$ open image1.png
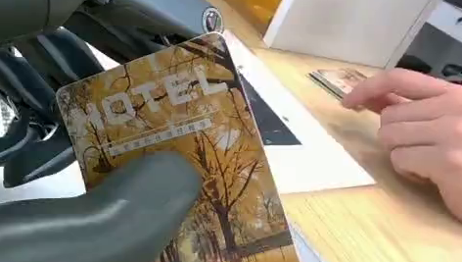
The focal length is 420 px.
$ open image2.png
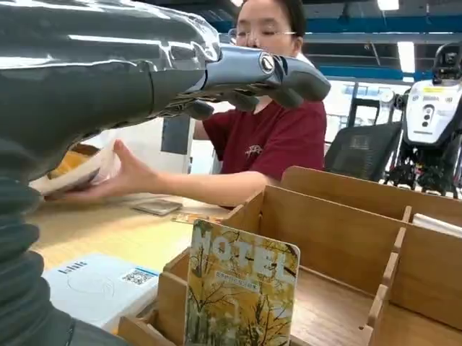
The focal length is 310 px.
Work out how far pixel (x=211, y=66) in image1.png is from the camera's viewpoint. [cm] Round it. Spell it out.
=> thirteen centimetres
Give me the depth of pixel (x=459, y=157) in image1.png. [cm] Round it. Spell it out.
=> twenty-eight centimetres
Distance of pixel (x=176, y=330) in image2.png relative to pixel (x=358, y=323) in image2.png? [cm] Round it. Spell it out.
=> nine centimetres
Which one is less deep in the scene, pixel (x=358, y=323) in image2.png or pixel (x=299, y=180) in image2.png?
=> pixel (x=358, y=323) in image2.png
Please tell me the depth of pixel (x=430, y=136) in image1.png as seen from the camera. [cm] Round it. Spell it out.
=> twenty-nine centimetres
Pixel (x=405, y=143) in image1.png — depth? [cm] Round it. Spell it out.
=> thirty-one centimetres
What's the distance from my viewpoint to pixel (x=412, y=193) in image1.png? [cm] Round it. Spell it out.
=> thirty centimetres
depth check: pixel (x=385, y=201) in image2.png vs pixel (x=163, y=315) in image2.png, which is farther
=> pixel (x=385, y=201) in image2.png
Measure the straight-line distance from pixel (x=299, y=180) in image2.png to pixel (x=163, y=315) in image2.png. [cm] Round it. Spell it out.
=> thirteen centimetres
